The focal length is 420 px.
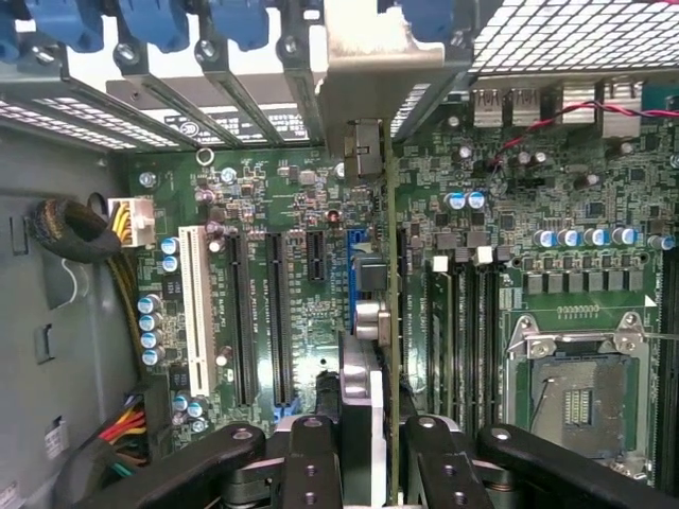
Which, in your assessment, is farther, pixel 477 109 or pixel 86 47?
pixel 477 109

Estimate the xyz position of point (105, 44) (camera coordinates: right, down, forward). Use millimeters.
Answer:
(-57, -53, 101)

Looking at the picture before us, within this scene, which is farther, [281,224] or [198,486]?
[281,224]

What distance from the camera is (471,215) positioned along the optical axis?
214 millimetres

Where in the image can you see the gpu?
[389,319]

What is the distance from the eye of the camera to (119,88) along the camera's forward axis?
11.8 centimetres

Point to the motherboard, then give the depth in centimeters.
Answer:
(309,319), 21.9 centimeters

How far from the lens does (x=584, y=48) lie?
0.487ft

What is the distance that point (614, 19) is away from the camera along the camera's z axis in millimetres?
125

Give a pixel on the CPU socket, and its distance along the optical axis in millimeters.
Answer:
(578,383), 219 millimeters

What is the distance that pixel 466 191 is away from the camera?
0.213 m

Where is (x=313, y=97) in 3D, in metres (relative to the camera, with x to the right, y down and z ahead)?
(-0.008, -0.052, 0.134)

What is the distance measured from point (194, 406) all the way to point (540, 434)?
0.606 feet

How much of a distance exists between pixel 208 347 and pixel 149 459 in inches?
2.41

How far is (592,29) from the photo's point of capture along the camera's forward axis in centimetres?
13.2

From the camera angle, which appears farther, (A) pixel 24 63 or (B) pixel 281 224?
(B) pixel 281 224

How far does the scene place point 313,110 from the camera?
0.494 ft

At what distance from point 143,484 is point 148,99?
0.107m

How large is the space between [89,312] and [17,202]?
2.37 inches

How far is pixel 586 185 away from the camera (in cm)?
20.3
